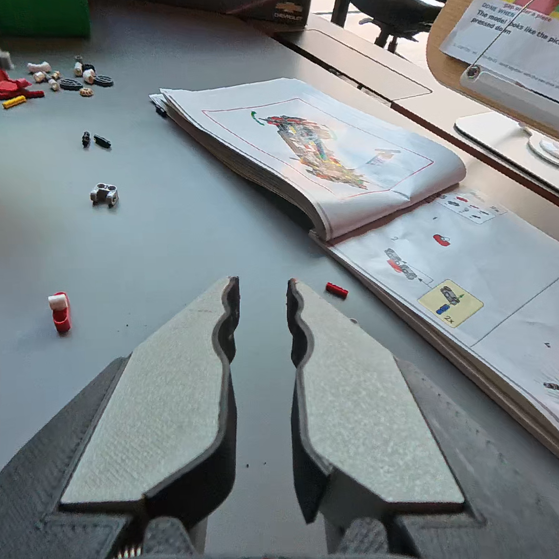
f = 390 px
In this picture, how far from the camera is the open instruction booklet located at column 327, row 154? About 38.3 cm.
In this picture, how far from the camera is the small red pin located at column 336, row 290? About 26.5 cm.
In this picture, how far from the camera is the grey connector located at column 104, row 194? About 29.4 cm.
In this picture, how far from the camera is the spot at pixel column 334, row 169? About 36.1 cm.
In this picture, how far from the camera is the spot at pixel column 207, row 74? About 49.9 cm.
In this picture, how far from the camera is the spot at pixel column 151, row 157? About 34.9 cm.
